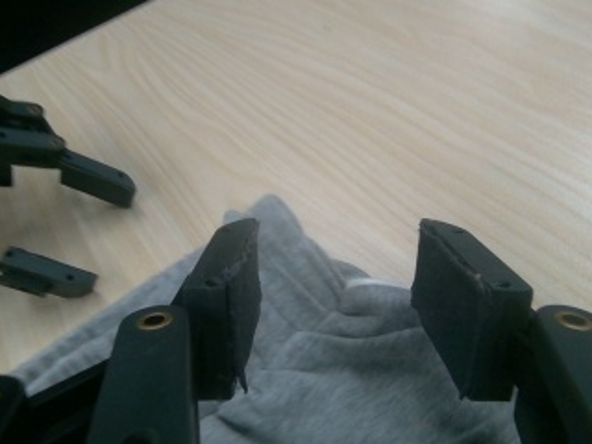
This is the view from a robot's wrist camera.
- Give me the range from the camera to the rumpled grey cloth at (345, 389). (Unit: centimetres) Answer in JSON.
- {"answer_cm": 16}
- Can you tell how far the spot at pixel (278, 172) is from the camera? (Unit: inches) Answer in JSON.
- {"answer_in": 9}
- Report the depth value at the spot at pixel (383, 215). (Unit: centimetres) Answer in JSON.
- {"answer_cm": 21}
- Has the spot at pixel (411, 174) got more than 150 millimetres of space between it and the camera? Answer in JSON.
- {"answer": true}
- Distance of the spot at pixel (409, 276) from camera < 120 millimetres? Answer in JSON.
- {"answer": false}
